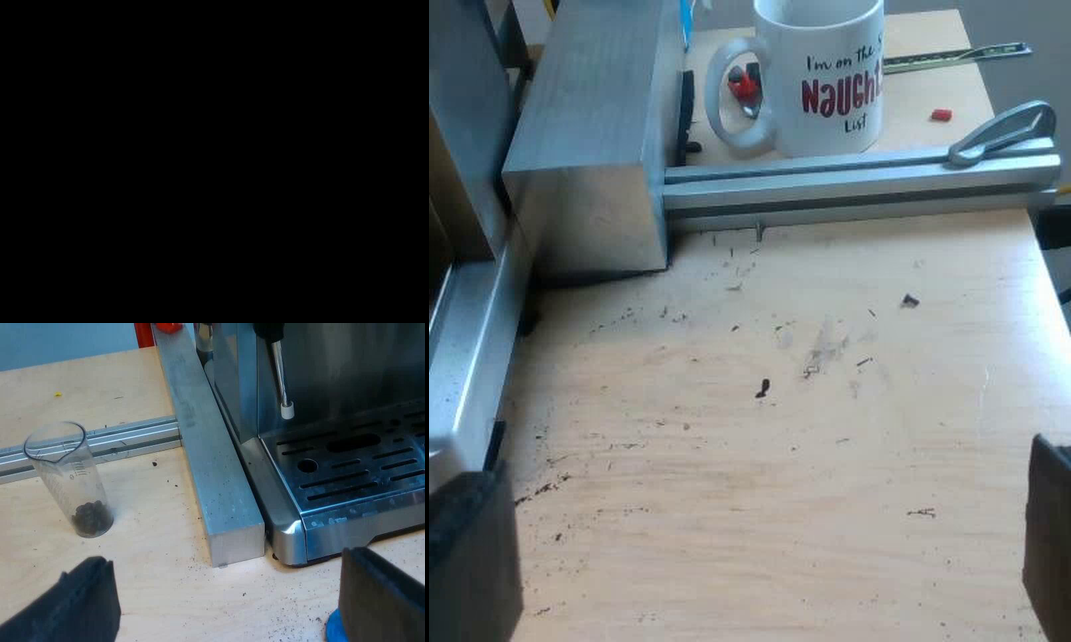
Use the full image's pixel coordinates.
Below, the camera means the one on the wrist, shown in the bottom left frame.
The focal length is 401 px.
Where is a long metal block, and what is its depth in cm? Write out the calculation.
Location: (212, 476)
Edge pixels: (183, 446), (229, 434)
Size in the image = sqrt((229 - 183)**2 + (446 - 434)**2) = 48 px
True size ~ 5.1 cm
Depth = focal length * true size / size in the image = 401 * 5.1 / 48 = 42.6 cm
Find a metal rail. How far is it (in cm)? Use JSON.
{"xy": [126, 437], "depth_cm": 47.8}
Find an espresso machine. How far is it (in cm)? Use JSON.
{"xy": [332, 416], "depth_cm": 43.1}
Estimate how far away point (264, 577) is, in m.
0.369
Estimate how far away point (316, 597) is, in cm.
35.2
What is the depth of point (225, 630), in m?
0.338
